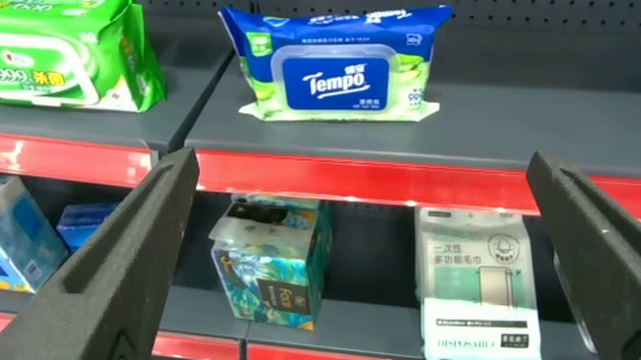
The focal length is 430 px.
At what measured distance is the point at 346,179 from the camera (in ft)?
1.32

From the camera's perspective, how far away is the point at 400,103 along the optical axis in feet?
1.36

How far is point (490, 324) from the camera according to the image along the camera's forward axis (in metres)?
0.64

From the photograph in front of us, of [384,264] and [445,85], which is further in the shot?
[384,264]

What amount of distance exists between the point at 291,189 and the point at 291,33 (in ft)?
0.47

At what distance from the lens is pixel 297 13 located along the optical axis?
2.067 ft

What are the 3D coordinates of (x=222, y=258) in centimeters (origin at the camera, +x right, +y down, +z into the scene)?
(-14.0, 11.3, 61.3)

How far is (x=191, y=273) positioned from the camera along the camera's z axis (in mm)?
822

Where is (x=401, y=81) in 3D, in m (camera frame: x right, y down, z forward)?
(0.075, -0.092, 0.398)

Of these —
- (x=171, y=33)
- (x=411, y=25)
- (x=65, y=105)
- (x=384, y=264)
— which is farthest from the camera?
(x=384, y=264)

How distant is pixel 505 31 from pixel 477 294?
391 mm

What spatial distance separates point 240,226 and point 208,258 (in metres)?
0.26

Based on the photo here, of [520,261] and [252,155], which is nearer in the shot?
[252,155]

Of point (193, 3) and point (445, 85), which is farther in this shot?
point (193, 3)

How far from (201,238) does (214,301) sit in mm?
150

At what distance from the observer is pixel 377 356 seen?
2.188 ft

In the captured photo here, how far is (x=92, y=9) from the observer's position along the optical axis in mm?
404

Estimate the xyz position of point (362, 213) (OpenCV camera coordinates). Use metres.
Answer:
(0.085, 0.069, 0.880)

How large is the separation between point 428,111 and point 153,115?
29.4 centimetres

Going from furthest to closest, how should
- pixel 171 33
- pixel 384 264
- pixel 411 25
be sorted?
pixel 384 264
pixel 171 33
pixel 411 25

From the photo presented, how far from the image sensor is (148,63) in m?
0.46

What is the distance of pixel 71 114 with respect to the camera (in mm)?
476

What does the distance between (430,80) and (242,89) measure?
8.63 inches
